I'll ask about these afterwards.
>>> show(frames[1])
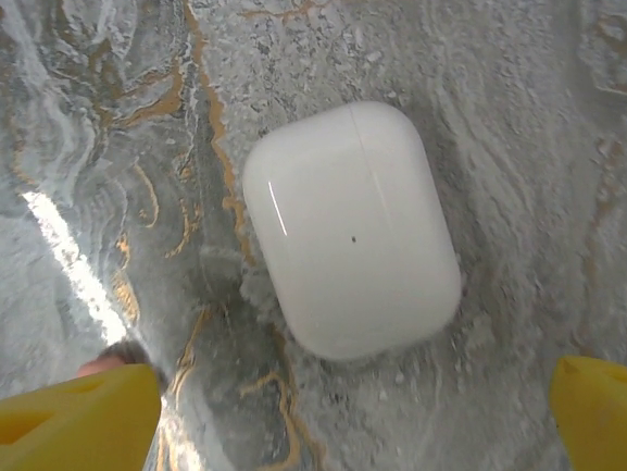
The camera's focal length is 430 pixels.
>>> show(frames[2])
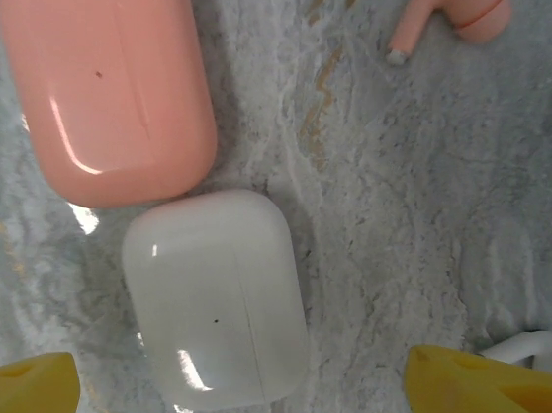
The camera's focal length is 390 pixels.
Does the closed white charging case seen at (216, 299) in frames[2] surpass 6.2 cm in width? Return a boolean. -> False
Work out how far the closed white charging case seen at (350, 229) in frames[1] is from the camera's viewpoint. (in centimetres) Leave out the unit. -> 9.6
